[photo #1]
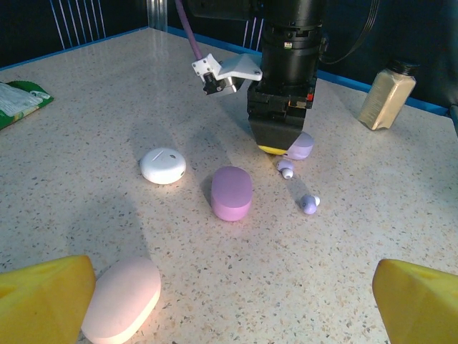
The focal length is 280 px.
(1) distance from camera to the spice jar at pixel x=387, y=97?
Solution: 40.6 cm.
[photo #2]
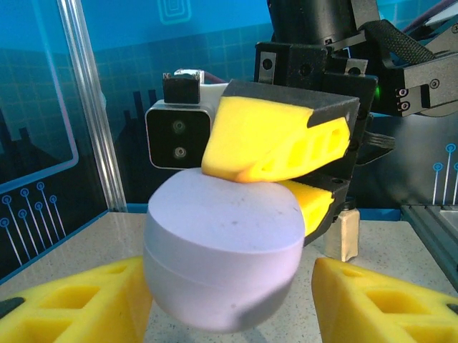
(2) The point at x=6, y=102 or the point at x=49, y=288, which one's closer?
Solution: The point at x=49, y=288.
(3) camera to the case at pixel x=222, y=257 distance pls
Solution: 5.8 cm.
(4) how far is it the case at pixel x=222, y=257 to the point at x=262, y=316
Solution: 2.2 cm.
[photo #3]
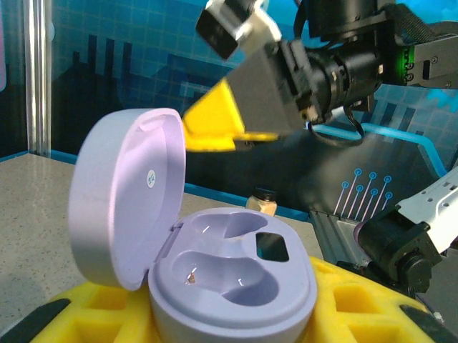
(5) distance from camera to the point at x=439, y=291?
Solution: 49.6 cm.
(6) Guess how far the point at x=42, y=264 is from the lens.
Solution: 36.1 cm.
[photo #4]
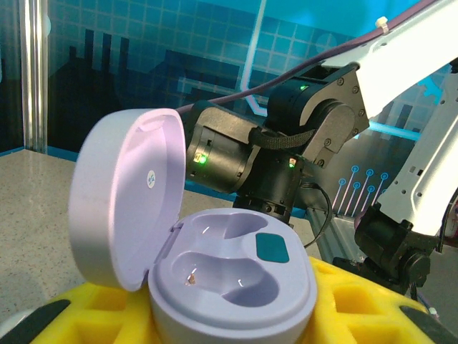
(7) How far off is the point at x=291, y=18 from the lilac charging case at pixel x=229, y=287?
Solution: 64.7 cm.
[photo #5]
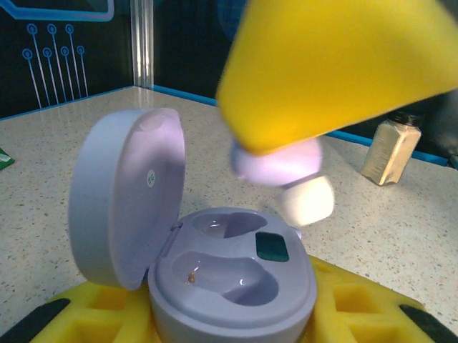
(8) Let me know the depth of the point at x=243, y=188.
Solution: 35.2 cm.
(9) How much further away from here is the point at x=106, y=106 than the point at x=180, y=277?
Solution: 48.8 cm.
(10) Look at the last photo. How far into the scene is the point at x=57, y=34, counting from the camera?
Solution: 51.6 cm.
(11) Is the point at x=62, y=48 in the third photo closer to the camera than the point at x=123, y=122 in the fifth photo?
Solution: No.
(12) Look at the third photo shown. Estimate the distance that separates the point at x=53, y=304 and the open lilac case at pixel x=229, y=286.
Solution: 3.9 cm.
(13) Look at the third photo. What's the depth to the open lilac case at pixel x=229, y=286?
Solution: 6.4 cm.
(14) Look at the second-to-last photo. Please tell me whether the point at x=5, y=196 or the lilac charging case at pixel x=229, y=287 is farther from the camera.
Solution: The point at x=5, y=196.
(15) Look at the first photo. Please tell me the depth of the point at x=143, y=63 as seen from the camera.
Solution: 53.5 cm.
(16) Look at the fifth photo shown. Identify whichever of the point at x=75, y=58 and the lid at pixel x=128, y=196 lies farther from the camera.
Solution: The point at x=75, y=58.
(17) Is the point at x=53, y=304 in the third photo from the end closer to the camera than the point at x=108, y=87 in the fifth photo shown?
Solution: Yes.
